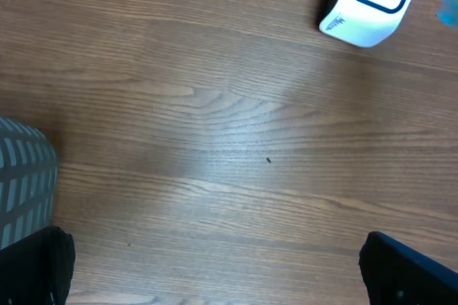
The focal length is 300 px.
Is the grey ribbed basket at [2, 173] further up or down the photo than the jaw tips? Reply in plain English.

In the photo, the grey ribbed basket at [2, 173] appears further up.

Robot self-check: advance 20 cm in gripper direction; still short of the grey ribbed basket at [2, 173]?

no

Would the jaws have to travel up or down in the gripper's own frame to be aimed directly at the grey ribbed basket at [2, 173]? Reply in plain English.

Move the gripper down.

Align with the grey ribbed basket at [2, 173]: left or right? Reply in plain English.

Pretty sure it's left.

